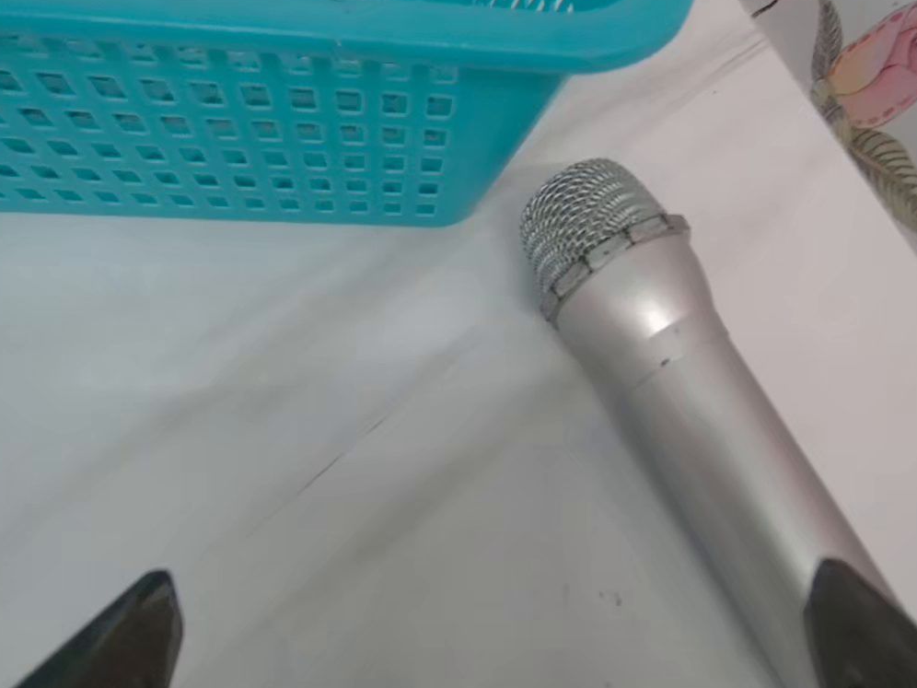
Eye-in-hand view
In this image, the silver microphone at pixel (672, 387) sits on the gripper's right.
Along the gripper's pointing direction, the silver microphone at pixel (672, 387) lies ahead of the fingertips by 0.077 m.
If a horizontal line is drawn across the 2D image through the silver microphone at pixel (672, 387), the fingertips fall below it.
